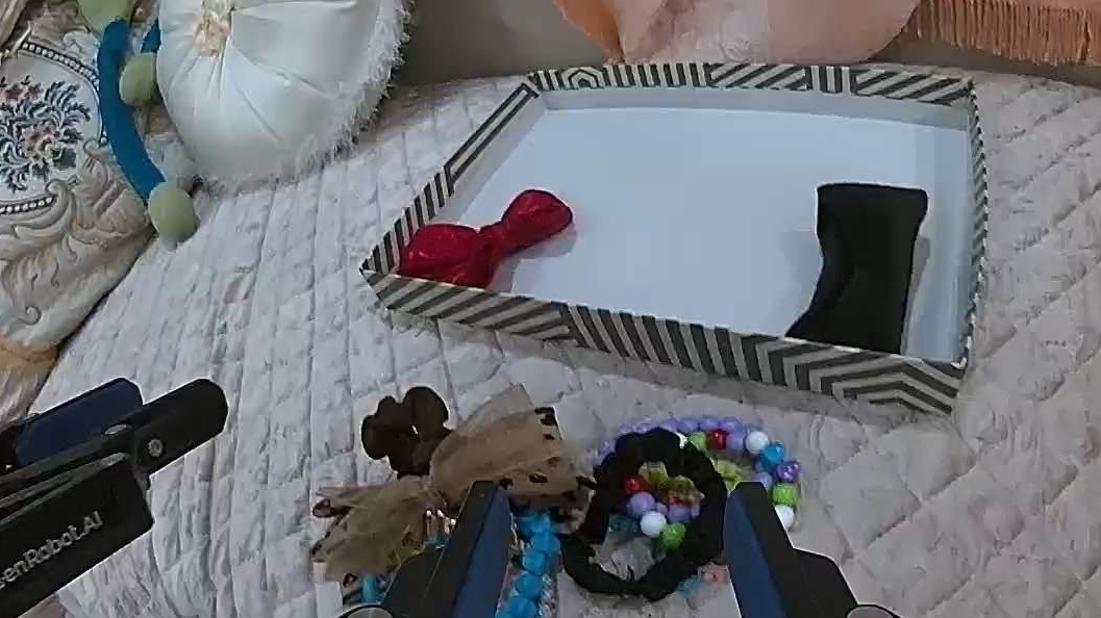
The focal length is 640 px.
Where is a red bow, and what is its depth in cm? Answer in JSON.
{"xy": [488, 240], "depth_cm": 36.7}
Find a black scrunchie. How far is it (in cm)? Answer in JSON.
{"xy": [644, 537], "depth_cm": 24.7}
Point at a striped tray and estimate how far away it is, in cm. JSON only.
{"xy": [675, 344], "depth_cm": 28.2}
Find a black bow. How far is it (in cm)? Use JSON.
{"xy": [862, 266], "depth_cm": 26.3}
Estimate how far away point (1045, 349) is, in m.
0.246
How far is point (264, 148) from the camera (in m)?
0.554
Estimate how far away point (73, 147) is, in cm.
55.0
